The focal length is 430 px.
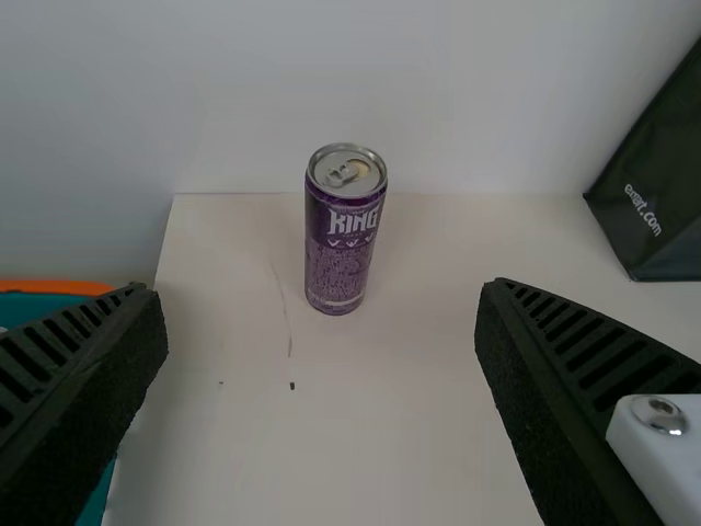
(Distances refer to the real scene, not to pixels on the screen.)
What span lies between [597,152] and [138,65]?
46.7 cm

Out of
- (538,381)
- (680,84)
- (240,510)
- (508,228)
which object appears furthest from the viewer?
(508,228)

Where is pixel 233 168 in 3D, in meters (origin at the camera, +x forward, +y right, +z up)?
(0.448, -0.122, 0.092)

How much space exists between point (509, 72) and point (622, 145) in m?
0.166

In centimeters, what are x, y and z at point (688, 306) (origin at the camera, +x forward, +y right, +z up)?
(43.3, 34.6, -5.1)

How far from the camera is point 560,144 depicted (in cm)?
45.5

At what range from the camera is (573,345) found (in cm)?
8.8

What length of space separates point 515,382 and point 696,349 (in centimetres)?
43.4

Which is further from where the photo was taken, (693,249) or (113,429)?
(693,249)

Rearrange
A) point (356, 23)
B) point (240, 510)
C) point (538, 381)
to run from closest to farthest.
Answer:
point (538, 381)
point (240, 510)
point (356, 23)

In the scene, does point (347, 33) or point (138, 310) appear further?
point (347, 33)

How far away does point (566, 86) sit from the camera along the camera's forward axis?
40.1 centimetres

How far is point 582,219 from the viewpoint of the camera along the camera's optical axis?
0.495m

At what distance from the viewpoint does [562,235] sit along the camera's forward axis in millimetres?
477

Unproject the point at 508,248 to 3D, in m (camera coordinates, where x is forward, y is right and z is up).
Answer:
(0.459, 0.170, 0.009)

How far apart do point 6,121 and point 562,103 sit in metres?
0.524

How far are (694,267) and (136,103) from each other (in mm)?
570

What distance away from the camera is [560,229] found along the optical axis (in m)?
0.483

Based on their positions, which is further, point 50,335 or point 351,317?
point 351,317

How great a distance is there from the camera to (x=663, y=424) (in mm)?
61

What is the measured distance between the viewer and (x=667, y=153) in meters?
0.397

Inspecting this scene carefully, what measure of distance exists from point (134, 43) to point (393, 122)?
23.4cm

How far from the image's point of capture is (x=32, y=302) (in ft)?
1.104
